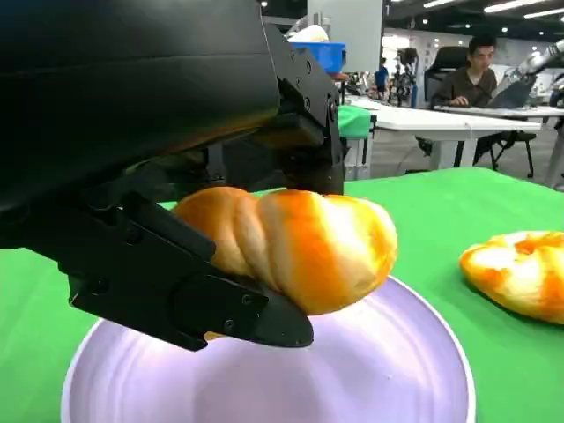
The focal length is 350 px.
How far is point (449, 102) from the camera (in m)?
2.507
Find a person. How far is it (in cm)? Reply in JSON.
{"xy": [477, 76], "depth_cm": 257.7}
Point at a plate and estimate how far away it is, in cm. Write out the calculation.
Pixel: (378, 370)
Opposite edges: (78, 350), (462, 350)
Apparent size = 462 - 78 = 384 px
Physical size: about 19.2 cm
Distance = focal length * physical size / apparent size = 350 * 19.2 / 384 = 17.5 cm
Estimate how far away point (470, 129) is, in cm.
102.6
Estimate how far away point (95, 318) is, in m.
0.238
